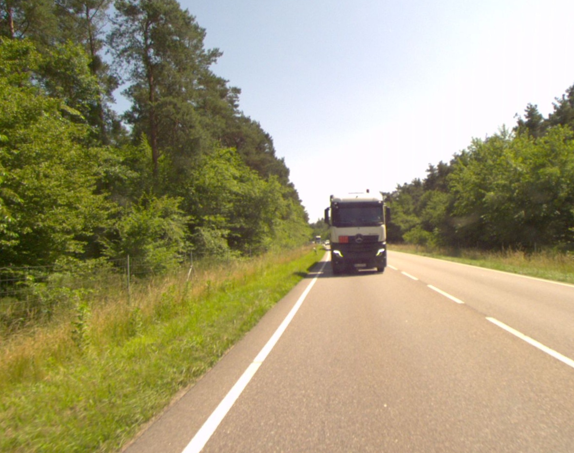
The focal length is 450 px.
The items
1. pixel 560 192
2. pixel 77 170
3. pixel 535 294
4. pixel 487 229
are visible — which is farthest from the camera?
pixel 487 229

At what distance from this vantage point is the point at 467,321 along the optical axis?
8275mm

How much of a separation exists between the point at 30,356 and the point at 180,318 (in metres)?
4.17

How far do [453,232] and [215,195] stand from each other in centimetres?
2710

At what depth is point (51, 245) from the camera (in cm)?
1277

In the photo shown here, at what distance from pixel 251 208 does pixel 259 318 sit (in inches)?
1200

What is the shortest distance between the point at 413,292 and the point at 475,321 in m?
4.76

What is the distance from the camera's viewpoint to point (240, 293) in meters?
14.1

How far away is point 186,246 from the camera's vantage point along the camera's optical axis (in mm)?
28990

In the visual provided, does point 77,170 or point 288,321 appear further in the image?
point 77,170

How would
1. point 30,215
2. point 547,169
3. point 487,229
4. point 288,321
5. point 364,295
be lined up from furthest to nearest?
point 487,229, point 547,169, point 30,215, point 364,295, point 288,321

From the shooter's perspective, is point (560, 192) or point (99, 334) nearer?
point (99, 334)

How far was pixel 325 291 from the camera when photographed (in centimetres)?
1442

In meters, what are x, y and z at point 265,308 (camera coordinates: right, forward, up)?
(-0.43, 10.67, -1.97)

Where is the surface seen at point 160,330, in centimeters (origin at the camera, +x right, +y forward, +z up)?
(-239, 901, -205)

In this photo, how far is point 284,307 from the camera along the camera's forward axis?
11353mm

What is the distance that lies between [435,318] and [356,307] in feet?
7.95

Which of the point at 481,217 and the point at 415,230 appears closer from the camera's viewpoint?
the point at 481,217

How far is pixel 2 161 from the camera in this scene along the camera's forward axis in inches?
490

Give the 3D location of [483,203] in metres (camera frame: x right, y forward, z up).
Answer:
(16.78, 35.87, 1.92)

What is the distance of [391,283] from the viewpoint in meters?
15.9

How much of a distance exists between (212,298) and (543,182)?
84.2ft

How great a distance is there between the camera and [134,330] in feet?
25.8
